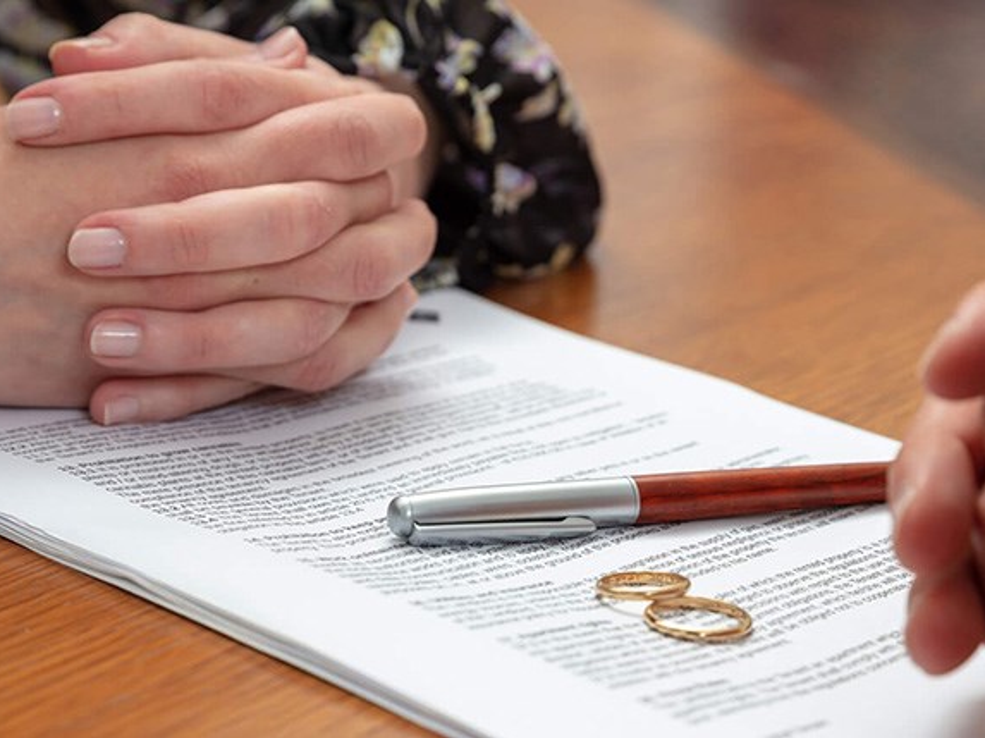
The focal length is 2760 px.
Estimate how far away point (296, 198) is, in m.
0.681
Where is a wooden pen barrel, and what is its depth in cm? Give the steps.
Location: (757, 491)
Endpoints: (640, 499), (886, 480)
Size in pixels = sqrt((886 - 640)^2 + (499 - 480)^2) = 247 px
Physical size ≈ 5.4 cm
Distance from the camera = focal length * physical size / size in pixels = 2760 * 5.4 / 247 = 60.3 cm
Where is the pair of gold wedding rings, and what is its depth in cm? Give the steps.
Location: (674, 604)
Endpoints: (600, 578), (752, 630)
Size in pixels = sqrt((752 - 600)^2 + (630 - 578)^2) = 161 px
Physical size ≈ 3.3 cm
Distance from the camera = focal length * physical size / size in pixels = 2760 * 3.3 / 161 = 56.6 cm
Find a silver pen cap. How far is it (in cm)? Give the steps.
Location: (513, 511)
Endpoints: (387, 522), (636, 501)
Size in pixels = sqrt((636 - 387)^2 + (522 - 501)^2) = 250 px
Physical size ≈ 5.3 cm
Distance from the camera = focal length * physical size / size in pixels = 2760 * 5.3 / 250 = 58.5 cm
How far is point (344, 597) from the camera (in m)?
0.555
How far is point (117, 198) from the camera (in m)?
0.673
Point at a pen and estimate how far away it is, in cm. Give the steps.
Location: (626, 501)
Endpoints: (387, 523), (884, 480)
Size in pixels = sqrt((884 - 387)^2 + (523 - 480)^2) = 499 px
Physical size ≈ 10.8 cm
Distance from the camera = focal length * physical size / size in pixels = 2760 * 10.8 / 499 = 59.7 cm
